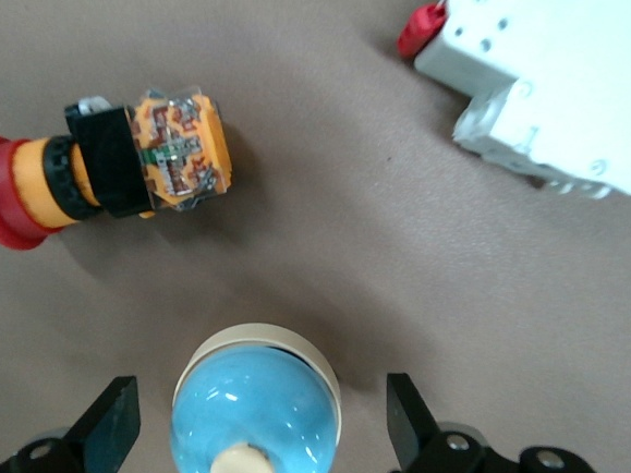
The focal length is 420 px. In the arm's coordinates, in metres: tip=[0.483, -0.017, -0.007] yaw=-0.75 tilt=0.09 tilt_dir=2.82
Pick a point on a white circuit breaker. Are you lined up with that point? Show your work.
White circuit breaker: at (535, 40)
Spot straight below the gripper: (262, 381)
Offset right in the image ~ 0.078 m
Offset up in the image ~ 0.113 m
Image right, in the arm's axes = (cos(yaw), sin(yaw)) = (cos(-0.75), sin(-0.75)) = (0.732, -0.682)
Image up, in the arm's axes = (-sin(yaw), cos(yaw)) = (0.682, 0.732)
Move = offset right * image right + offset up * image up = 0.078 * (0.732, -0.682) + 0.113 * (0.682, 0.732) = (0.134, 0.030) m
New position = tip + move = (0.483, -0.017) + (0.134, 0.030) = (0.617, 0.013) m
Length of the move = sqrt(0.134**2 + 0.030**2) = 0.137 m
Lined up (within 0.02 m)? 0.137 >= 0.02, so no
